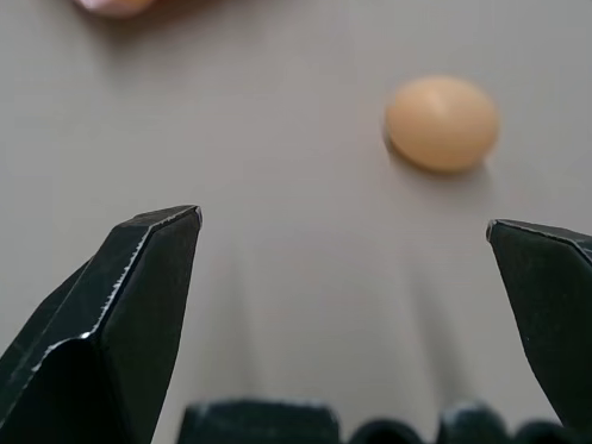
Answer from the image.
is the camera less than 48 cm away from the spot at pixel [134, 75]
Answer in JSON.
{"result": true}
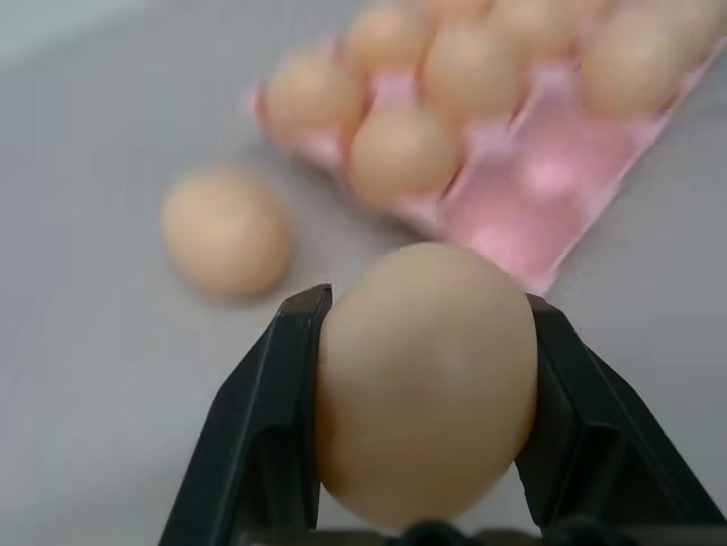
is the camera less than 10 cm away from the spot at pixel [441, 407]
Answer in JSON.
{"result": true}
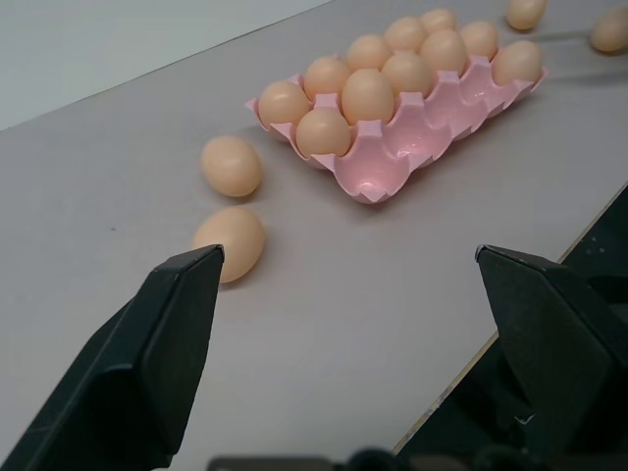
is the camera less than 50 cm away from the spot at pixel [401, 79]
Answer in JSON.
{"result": true}
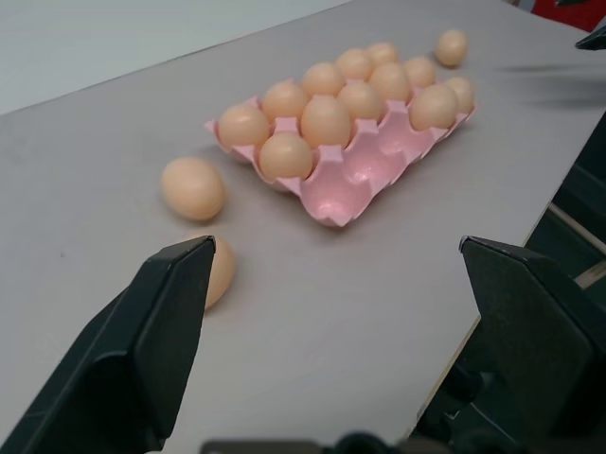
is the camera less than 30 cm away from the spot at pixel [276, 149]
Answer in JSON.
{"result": true}
